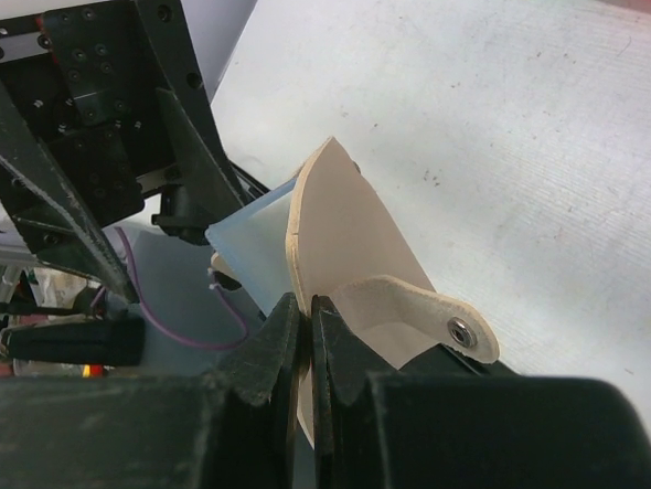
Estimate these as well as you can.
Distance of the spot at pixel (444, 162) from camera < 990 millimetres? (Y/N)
Y
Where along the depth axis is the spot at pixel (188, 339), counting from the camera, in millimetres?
around 688 millimetres
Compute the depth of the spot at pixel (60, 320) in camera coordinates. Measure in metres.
around 0.697 metres
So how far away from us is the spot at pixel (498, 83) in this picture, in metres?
around 0.442 metres
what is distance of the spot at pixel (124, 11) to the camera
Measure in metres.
around 0.200 metres
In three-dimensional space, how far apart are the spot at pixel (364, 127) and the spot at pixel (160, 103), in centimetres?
around 35.2 centimetres
